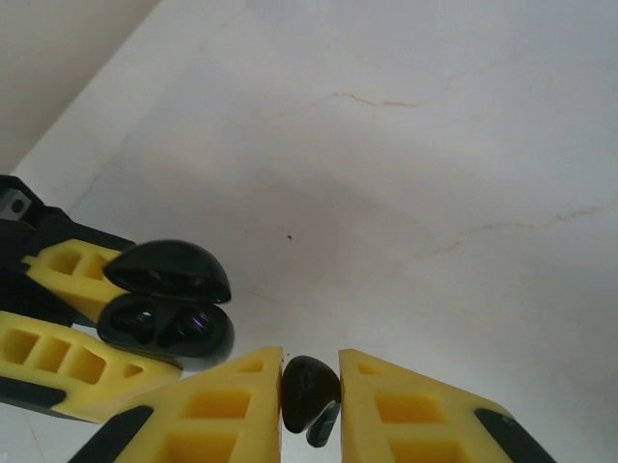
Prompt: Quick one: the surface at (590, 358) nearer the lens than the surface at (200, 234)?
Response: yep

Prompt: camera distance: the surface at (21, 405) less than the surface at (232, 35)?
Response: yep

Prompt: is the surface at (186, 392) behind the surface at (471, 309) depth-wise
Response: nope

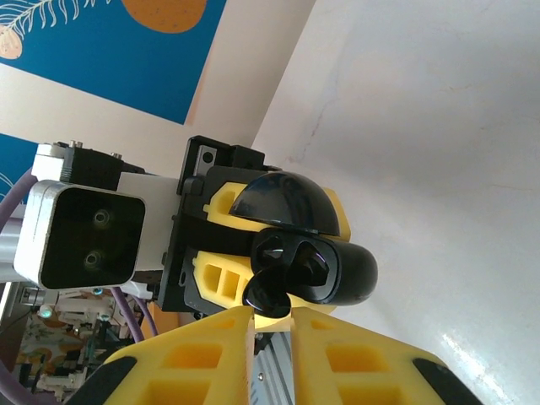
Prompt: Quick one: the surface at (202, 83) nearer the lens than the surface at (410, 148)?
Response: nope

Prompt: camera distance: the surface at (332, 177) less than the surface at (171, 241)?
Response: nope

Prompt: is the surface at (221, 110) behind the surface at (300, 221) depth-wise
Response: yep

